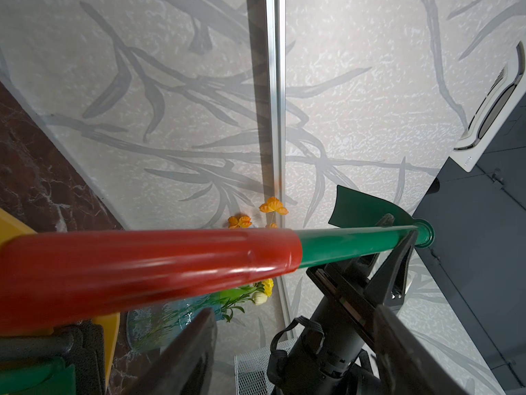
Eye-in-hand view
Measured sideways from the fingers, the position of the red handle located at 59,278 is 0.070 meters to the left.
Pointing the TCP at the red handle located at 59,278 means moving it in the image up.
